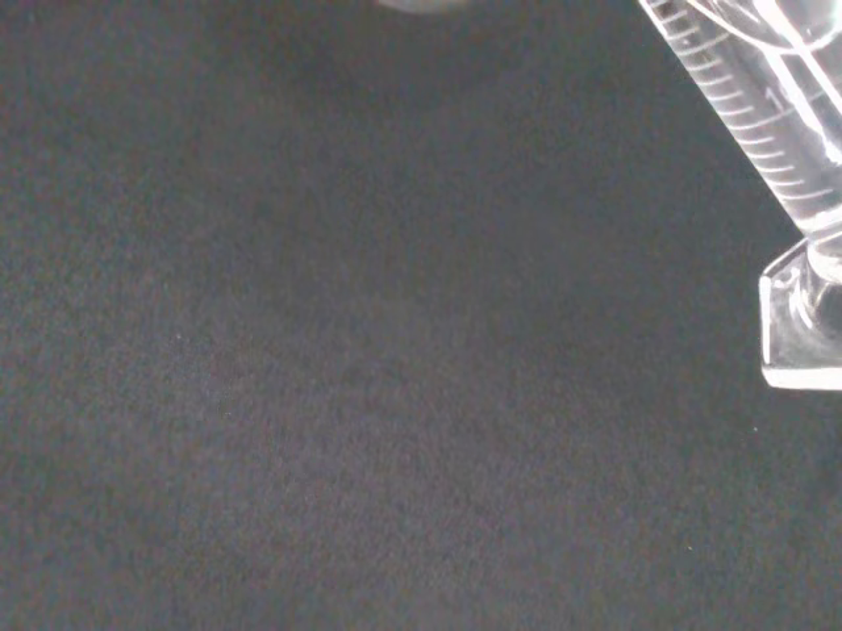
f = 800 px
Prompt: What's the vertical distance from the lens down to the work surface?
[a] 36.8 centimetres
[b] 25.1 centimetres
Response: b

